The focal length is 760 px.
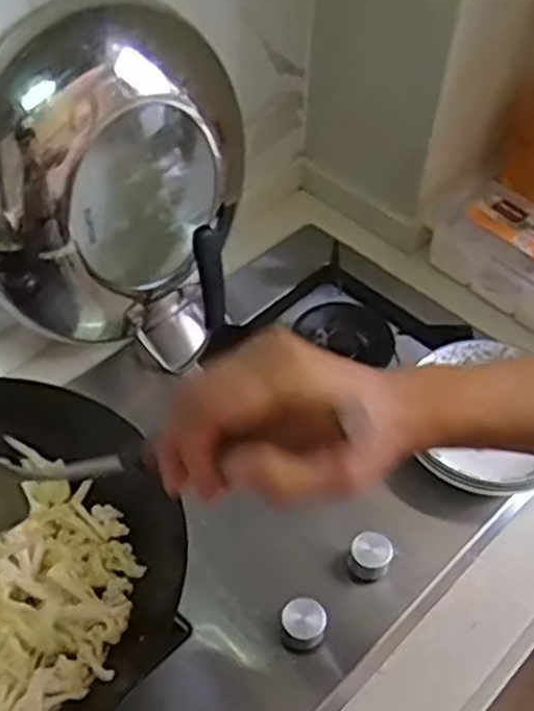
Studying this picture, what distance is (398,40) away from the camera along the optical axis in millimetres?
1222

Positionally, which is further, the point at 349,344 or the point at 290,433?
the point at 349,344

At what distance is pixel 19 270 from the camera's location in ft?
2.43

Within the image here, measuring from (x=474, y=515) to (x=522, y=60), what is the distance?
49.3cm

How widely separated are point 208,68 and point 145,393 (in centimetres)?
34.0

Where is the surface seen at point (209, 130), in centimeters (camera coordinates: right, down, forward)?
(-5.5, -21.3, 79.2)

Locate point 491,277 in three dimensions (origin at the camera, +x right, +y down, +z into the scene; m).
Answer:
(0.255, -0.084, 0.880)

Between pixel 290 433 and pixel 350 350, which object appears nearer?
pixel 290 433

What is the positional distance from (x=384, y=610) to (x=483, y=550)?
0.11 metres

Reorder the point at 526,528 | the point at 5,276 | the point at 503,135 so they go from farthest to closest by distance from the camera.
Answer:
the point at 503,135
the point at 5,276
the point at 526,528

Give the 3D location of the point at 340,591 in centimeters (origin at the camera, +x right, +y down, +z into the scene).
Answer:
(7.0, 22.4, 69.6)

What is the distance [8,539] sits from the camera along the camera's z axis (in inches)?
22.38

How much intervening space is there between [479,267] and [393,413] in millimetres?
575

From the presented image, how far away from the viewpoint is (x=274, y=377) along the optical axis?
31.6 centimetres

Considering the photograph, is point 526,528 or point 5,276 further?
point 5,276

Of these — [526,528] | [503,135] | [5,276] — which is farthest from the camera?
[503,135]

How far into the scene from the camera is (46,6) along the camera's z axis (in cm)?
67.8

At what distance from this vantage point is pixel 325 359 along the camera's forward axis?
1.144 feet

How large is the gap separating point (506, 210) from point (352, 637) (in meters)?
0.50

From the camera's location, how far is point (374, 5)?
1.22m

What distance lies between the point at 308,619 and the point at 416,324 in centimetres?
37.0

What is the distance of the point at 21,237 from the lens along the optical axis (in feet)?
2.39

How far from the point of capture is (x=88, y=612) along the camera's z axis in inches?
21.81
